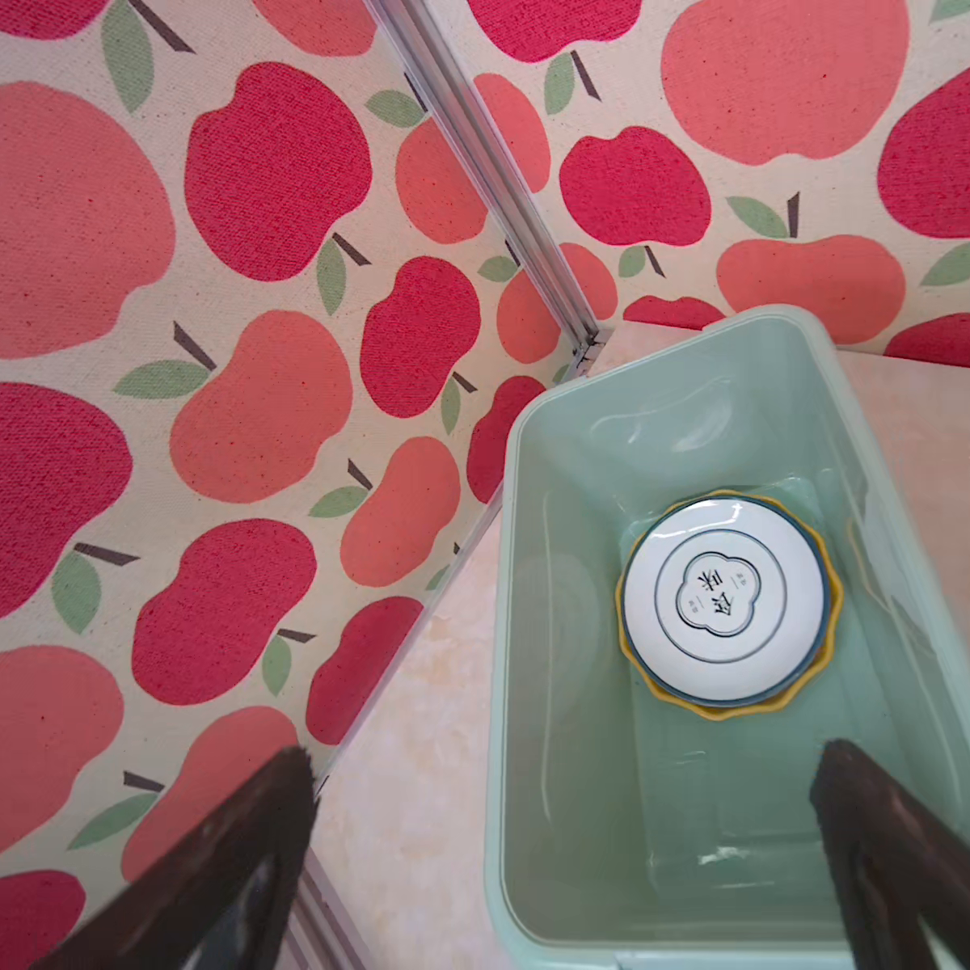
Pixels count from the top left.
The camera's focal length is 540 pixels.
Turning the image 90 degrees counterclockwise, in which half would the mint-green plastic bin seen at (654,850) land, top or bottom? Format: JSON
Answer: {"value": "top"}
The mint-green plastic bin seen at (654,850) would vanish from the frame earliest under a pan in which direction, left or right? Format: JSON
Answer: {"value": "left"}
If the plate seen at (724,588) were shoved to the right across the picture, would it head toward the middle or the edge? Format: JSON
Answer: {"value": "the edge"}
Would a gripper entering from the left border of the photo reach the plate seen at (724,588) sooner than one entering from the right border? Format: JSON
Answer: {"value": "no"}
